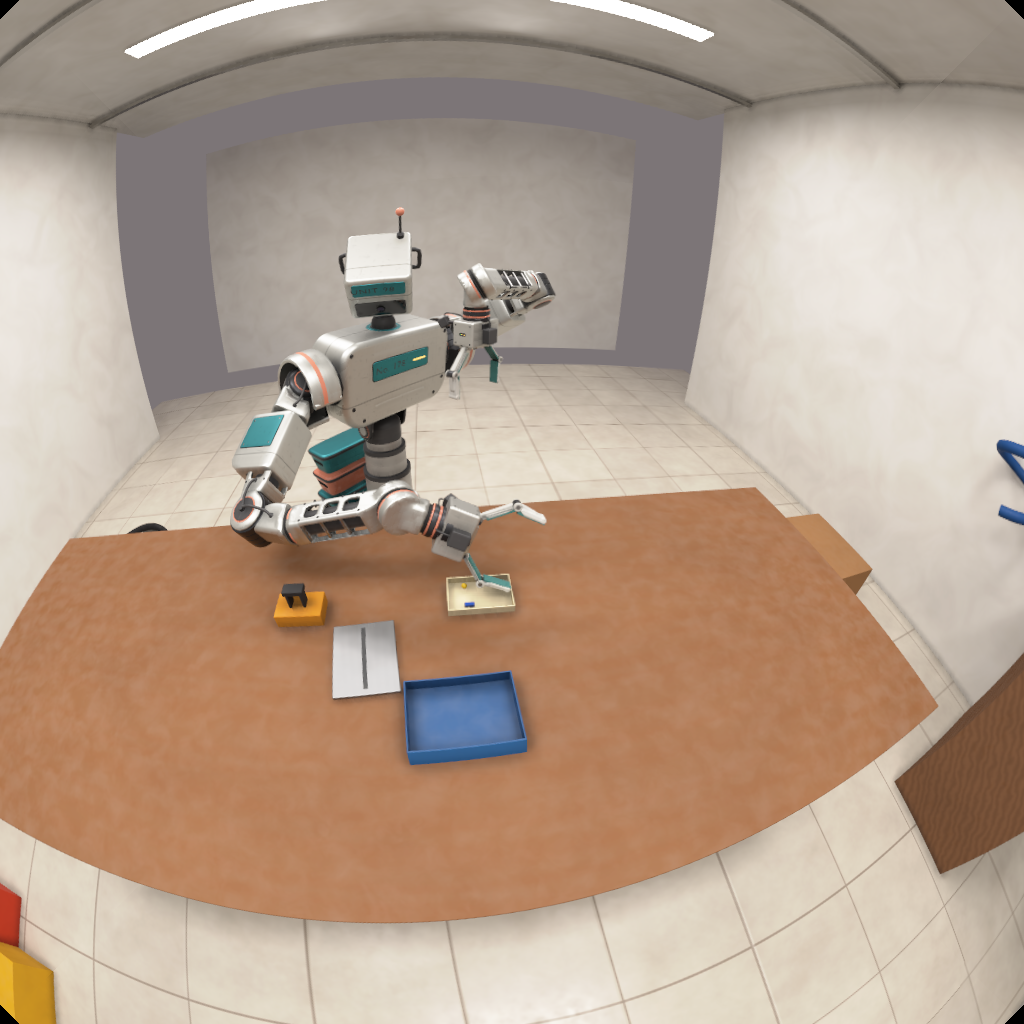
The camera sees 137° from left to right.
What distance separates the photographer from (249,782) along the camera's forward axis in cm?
48.2

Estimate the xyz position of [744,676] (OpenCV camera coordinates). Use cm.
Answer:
(44.2, 31.2, 69.0)

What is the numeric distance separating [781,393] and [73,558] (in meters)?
4.17

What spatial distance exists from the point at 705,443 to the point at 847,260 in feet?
6.60

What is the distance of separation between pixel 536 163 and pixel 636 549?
5601 millimetres

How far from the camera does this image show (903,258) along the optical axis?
57.52 inches

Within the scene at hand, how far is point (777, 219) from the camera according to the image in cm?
239.0

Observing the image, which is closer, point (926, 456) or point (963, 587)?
point (963, 587)

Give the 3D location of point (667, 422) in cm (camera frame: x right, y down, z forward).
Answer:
(147.2, -84.7, 381.5)

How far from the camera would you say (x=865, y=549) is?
2.17 meters

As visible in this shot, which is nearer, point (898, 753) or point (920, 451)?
point (898, 753)

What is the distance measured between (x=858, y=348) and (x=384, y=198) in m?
5.28

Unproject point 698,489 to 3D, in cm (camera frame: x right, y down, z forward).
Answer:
(133.0, -16.0, 285.7)

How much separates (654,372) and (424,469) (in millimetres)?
3700

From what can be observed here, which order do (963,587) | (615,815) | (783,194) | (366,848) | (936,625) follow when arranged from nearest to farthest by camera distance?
(366,848), (615,815), (963,587), (936,625), (783,194)

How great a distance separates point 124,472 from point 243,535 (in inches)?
140.83

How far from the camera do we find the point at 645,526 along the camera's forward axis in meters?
1.06

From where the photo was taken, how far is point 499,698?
65.9 centimetres

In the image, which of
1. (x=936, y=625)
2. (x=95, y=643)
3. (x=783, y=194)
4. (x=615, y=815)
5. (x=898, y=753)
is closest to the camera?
(x=615, y=815)

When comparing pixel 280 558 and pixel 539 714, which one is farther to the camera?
pixel 280 558

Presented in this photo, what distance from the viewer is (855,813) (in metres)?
0.99

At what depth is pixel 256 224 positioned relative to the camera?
12.983ft

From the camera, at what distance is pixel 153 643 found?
652 mm
